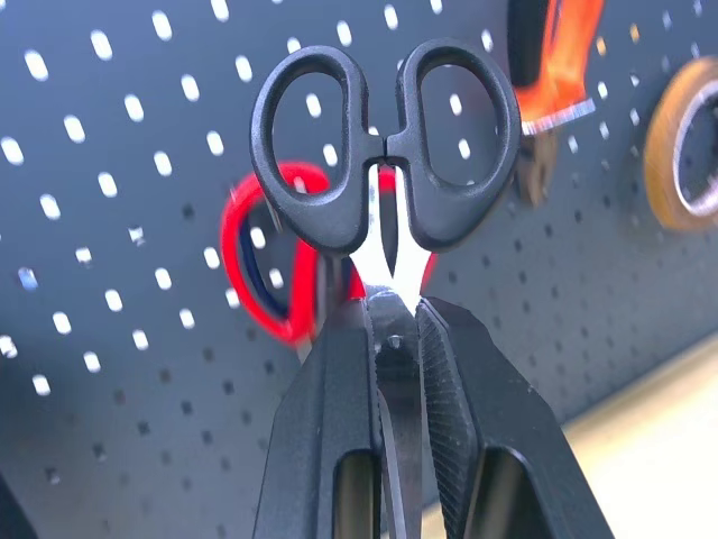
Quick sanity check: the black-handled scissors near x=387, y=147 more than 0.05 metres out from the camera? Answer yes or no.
yes
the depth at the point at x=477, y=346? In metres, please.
0.076
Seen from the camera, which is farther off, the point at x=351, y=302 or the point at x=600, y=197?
point at x=600, y=197
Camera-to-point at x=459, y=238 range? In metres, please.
0.097
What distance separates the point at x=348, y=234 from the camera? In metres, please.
0.096
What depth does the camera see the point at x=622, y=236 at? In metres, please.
0.263
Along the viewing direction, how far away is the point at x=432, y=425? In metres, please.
0.081
